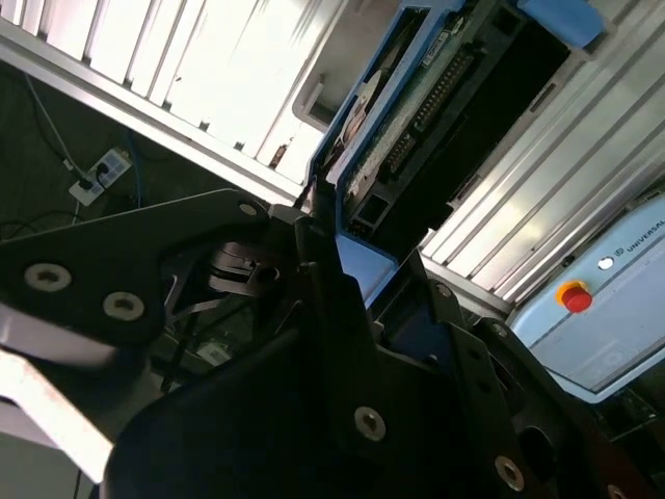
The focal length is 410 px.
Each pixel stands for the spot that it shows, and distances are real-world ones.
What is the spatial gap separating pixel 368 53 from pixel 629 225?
1.078 feet

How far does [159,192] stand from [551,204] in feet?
3.96

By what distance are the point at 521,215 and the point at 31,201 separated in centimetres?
152.9

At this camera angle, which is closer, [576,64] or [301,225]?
[301,225]

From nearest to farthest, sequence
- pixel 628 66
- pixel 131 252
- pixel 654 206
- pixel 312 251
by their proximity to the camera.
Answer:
pixel 131 252 → pixel 312 251 → pixel 628 66 → pixel 654 206

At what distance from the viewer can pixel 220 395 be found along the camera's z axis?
0.07 m

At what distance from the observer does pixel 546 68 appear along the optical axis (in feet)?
0.34

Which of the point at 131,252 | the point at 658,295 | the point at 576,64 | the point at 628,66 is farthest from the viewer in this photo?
the point at 658,295

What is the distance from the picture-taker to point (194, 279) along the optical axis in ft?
0.34

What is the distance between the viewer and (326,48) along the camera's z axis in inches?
14.79

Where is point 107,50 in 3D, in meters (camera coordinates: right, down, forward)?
(-0.209, -0.184, 0.382)

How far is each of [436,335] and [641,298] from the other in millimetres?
523

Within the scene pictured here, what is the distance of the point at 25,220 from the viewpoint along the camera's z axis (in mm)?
1412

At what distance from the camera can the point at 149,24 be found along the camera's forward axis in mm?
371

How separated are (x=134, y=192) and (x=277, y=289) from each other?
139.9 cm

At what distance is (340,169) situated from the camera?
6.33 inches

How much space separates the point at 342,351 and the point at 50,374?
0.05 m

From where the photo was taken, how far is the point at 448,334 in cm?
10.4

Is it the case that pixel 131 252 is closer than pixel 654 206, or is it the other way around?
pixel 131 252

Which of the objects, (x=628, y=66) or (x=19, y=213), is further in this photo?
(x=19, y=213)

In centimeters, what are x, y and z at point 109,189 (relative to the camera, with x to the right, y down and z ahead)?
(-72.6, -18.6, 134.1)

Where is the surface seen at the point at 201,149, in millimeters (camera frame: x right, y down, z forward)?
(-138, -103, 435)

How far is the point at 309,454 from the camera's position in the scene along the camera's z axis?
0.07 metres
